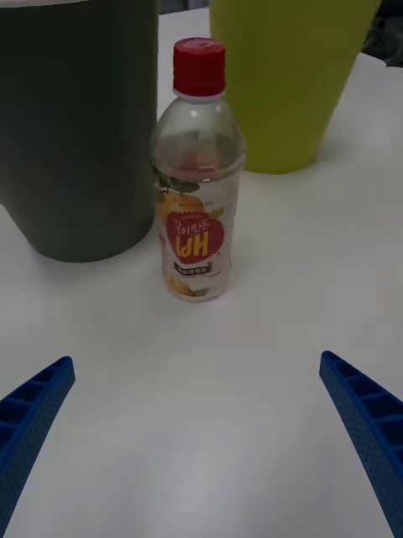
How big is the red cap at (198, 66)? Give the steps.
Actual size ≈ 3.4 cm
Opposite edges: (198, 38), (198, 97)
Apparent size = 97 - 38 = 59 px
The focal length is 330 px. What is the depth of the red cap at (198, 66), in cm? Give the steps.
Depth = focal length × actual size / apparent size = 330 × 3.4 / 59 = 19.0 cm
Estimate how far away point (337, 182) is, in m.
0.441
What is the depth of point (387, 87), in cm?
63.2
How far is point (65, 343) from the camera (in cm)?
29.1
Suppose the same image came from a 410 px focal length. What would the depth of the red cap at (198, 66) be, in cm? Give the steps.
Depth = focal length × actual size / apparent size = 410 × 3.4 / 59 = 23.6 cm
